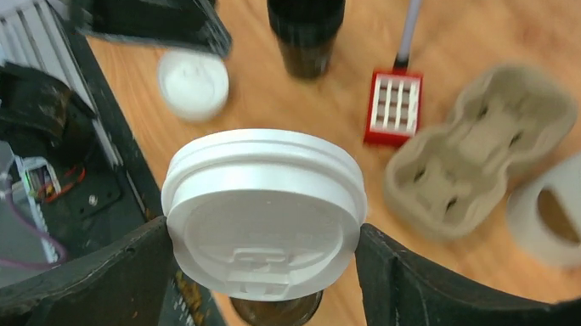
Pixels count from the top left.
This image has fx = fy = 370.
Tool tip moves 720 millimetres along its heading. Still short of the black cup at (305, 2) afterwards?
no
Looking at the image, how far left or right of the fingertips is the white lid at (265, 199)? Give it in mm.
2 right
From the jaws, how far left or right is the black cup at (305, 2)? Give it in mm.
38 right
